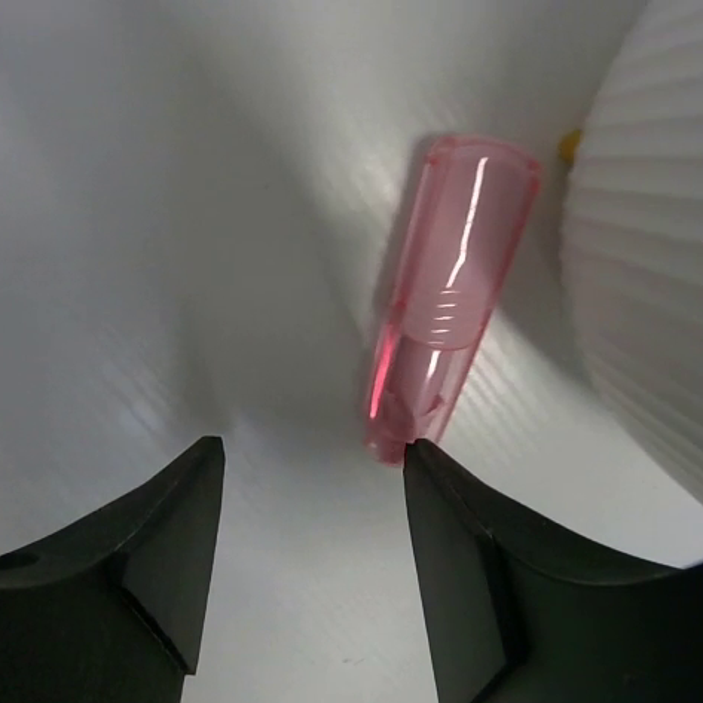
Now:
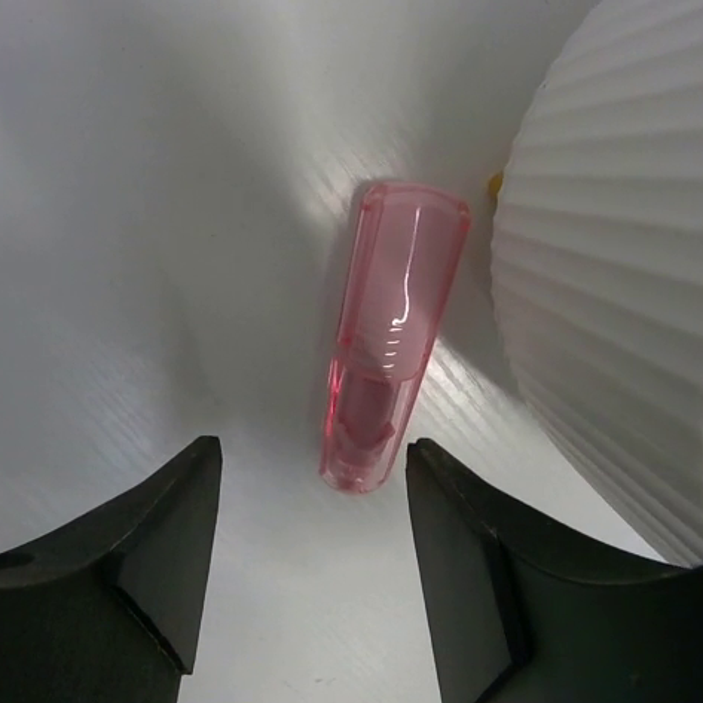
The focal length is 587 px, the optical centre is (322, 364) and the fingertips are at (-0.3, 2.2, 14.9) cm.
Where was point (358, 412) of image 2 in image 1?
[410, 380]
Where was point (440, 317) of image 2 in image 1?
[502, 281]
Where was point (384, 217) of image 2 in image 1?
[450, 172]
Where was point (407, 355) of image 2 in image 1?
[464, 321]
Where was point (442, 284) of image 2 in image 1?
[506, 245]
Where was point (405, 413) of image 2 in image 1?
[456, 385]
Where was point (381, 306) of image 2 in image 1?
[439, 267]
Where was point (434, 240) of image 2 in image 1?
[501, 197]
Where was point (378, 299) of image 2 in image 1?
[437, 259]
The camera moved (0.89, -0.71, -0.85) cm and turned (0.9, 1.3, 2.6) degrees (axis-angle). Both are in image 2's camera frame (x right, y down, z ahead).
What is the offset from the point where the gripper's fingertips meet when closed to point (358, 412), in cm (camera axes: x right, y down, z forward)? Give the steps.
Match in image 1: (410, 380)
Lens distortion: small
With the camera's turn undone = (410, 380) rotated by (-0.9, -1.3, -2.6) degrees = (397, 385)
Shift in x = 397 - 358 = 39 px
Pixels from centre = 397 - 322 = 75 px
Depth = (focal length * move right - pixels from centre * move ahead) / shift = (587 * 0.89 - 75 * (-0.85)) / 39 = (522.43 - (-63.75)) / 39 = 586.18 / 39 = 15.0 cm
Right of the camera = (x - centre x) * depth / focal length = (358 - 322) * 15.0 / 587 = 0.9 cm
Down from the camera = (y - centre y) * depth / focal length = (412 - 364) * 15.0 / 587 = 1.2 cm
Offset = (right, down, depth) - fingertips = (0.9, 1.2, 15.0) - (-0.3, 2.2, 14.9) = (1.2, -1.0, 0.1) cm
Would the fingertips close on that exact spot? maybe
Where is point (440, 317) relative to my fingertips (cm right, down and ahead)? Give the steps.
Match in image 1: (502, 281)
Lens distortion: small
With the camera's turn undone = (502, 281) rotated by (-0.9, -1.3, -2.6) degrees = (483, 283)
Shift in x = 483 - 440 = 43 px
Pixels from centre = 483 - 322 = 161 px
Depth = (focal length * move right - pixels from centre * move ahead) / shift = (587 * 0.89 - 161 * (-0.85)) / 43 = (522.43 - (-136.85)) / 43 = 659.28 / 43 = 15.3 cm
Right of the camera = (x - centre x) * depth / focal length = (440 - 322) * 15.3 / 587 = 3.1 cm
Down from the camera = (y - centre y) * depth / focal length = (317 - 364) * 15.3 / 587 = -1.2 cm
Offset = (right, down, depth) - fingertips = (3.1, -1.2, 15.3) - (-0.3, 2.2, 14.9) = (3.4, -3.4, 0.4) cm
Would the fingertips close on that exact spot? no
